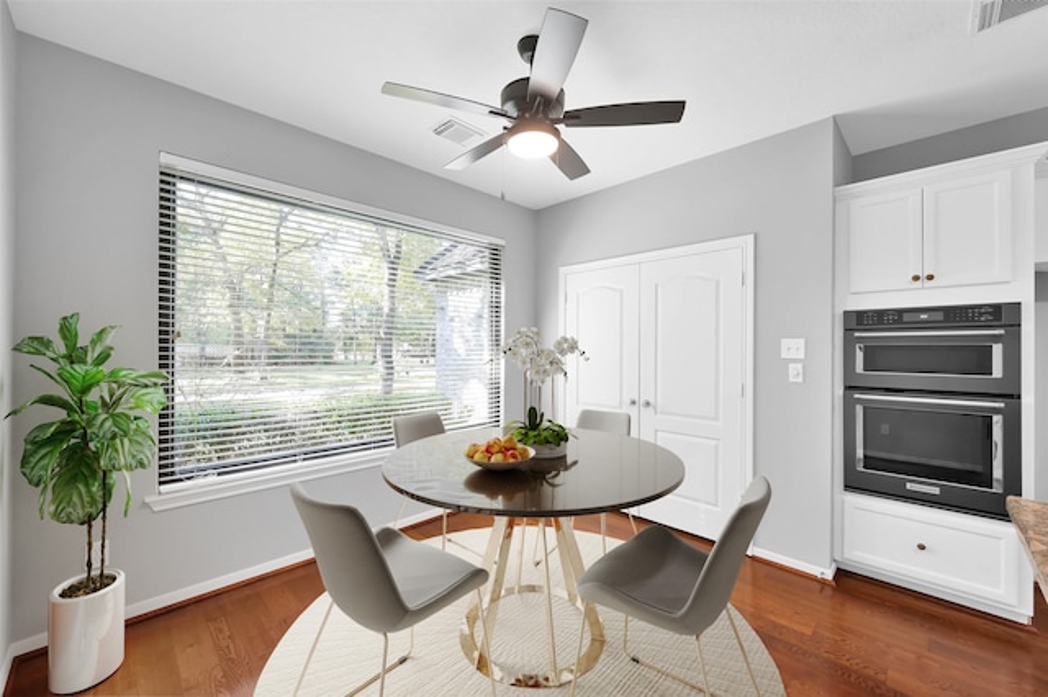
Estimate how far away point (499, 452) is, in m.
1.659
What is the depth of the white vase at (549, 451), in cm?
190.0
